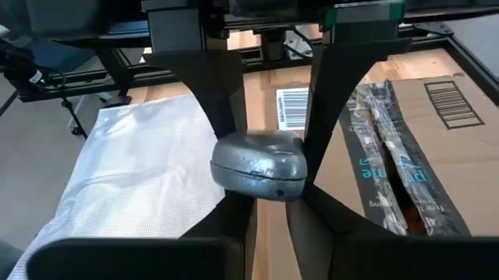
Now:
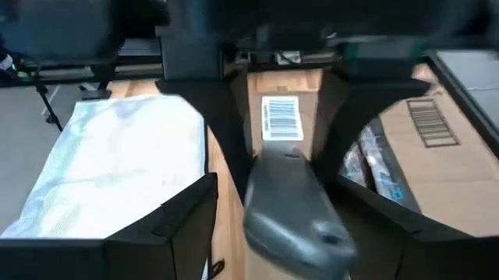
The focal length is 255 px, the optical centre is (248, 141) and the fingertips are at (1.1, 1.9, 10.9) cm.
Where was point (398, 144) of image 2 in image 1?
[417, 127]
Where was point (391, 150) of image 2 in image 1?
[411, 134]
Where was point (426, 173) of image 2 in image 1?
[448, 154]
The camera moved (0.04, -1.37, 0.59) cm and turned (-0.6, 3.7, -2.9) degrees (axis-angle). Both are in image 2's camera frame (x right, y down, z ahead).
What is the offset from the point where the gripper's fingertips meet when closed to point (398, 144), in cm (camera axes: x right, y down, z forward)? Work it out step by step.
In image 1: (417, 127)
Lens distortion: small
With the camera's turn undone = (417, 127) rotated by (0.6, -3.7, 2.9) degrees = (395, 133)
Shift in y = 133 − 144 = -11 px
Pixels from centre = 133 − 141 = -8 px
Depth = (focal length × move down − pixels from centre × move ahead) / shift = (255 × (-1.37) − (-8) × 0.59) / (-11) = (-349.35 − (-4.72)) / (-11) = -344.63 / (-11) = 31.3 cm
Right of the camera = (x − centre x) × depth / focal length = (398 − 248) × 31.3 / 255 = 18.4 cm
Down from the camera = (y − centre y) × depth / focal length = (144 − 141) × 31.3 / 255 = 0.4 cm
Offset = (right, down, depth) − fingertips = (18.4, 0.4, 31.3) − (1.1, 1.9, 10.9) = (17.3, -1.5, 20.4) cm
Between the fingers? no
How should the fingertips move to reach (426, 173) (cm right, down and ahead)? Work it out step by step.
In image 1: (448, 154)
Lens distortion: small
With the camera's turn undone = (448, 154) rotated by (0.6, -3.7, 2.9) degrees = (422, 160)
Shift in y = 160 − 173 = -13 px
Pixels from centre = 160 − 141 = 19 px
Depth = (focal length × move down − pixels from centre × move ahead) / shift = (255 × (-1.37) − 19 × 0.59) / (-13) = (-349.35 − 11.21) / (-13) = -360.56 / (-13) = 27.7 cm
Right of the camera ≈ 19.5 cm
Down from the camera ≈ 3.5 cm
Offset = (right, down, depth) − fingertips = (19.5, 3.5, 27.7) − (1.1, 1.9, 10.9) = (18.4, 1.6, 16.8) cm
Between the fingers? no
